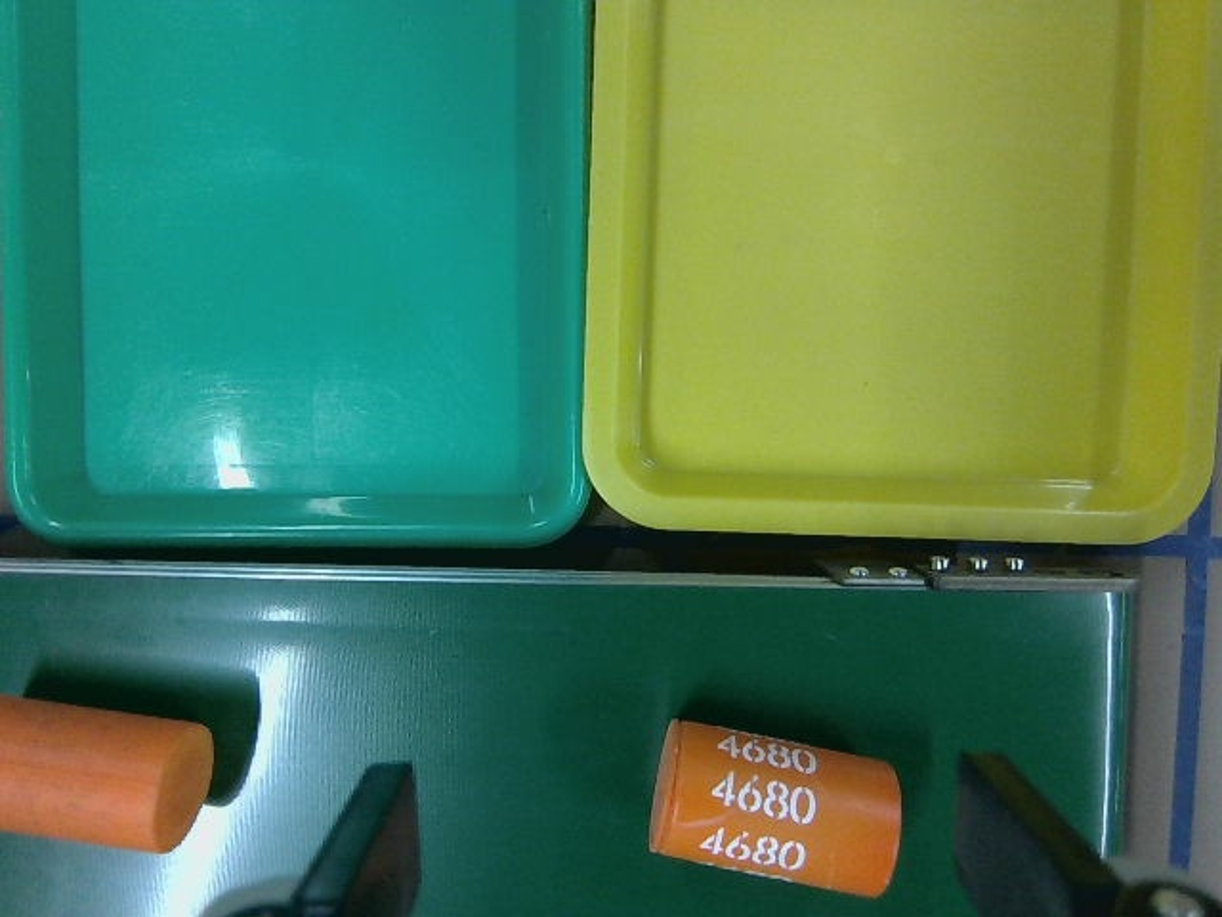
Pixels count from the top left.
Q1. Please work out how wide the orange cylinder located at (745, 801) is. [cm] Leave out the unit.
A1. 4.6

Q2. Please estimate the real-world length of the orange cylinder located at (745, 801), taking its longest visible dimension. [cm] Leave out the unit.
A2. 8.5

